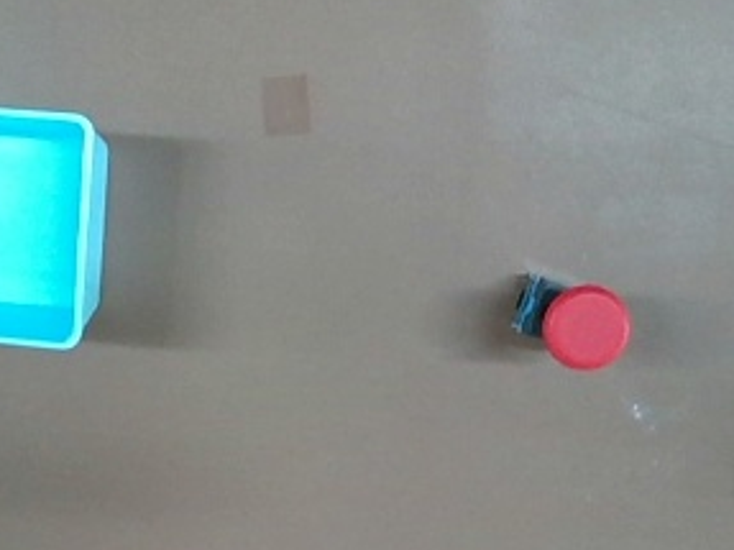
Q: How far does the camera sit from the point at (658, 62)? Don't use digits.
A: fifty-two centimetres
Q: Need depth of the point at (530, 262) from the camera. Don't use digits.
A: fifty-three centimetres
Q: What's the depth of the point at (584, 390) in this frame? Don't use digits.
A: fifty-four centimetres
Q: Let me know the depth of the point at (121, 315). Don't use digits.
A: fifty-two centimetres
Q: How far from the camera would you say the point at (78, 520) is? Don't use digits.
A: fifty-three centimetres
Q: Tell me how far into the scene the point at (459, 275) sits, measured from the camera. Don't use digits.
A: fifty-three centimetres
